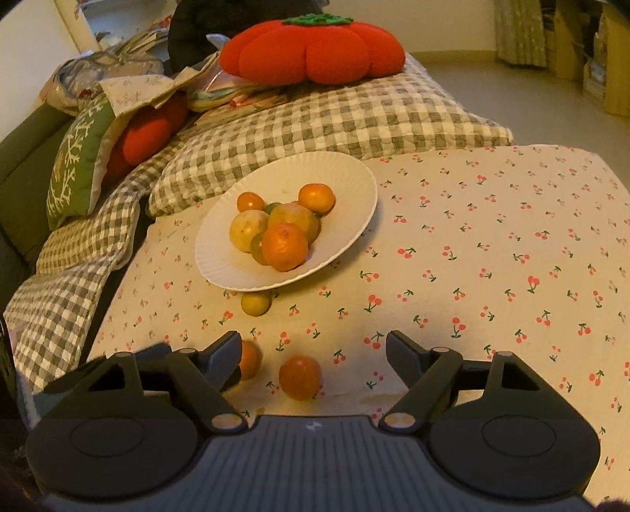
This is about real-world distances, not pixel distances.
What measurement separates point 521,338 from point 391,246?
15.4cm

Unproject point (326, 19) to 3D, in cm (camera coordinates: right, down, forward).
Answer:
(2.6, -46.8, 40.5)

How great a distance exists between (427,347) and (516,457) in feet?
0.611

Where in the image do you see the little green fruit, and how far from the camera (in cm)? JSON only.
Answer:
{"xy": [256, 302], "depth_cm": 27.2}

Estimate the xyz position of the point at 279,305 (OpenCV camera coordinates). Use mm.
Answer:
(-32, 37, 284)

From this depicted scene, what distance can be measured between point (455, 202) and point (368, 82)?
294mm

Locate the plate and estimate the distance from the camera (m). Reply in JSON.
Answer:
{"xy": [221, 268], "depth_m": 0.295}

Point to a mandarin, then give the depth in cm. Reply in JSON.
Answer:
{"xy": [300, 377], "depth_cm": 20.5}

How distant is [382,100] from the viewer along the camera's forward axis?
0.371 metres

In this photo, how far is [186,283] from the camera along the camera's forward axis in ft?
1.156

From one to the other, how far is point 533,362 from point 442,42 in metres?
2.360

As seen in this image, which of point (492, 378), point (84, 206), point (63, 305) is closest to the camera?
point (492, 378)

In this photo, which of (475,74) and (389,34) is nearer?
(389,34)

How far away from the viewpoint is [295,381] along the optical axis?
20.5 cm

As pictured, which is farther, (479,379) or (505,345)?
(505,345)

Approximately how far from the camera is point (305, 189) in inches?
11.95

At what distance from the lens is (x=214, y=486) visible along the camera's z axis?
0.121 ft

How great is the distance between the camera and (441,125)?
13.40 inches

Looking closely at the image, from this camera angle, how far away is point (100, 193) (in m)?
0.516

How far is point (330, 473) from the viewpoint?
4.2 cm
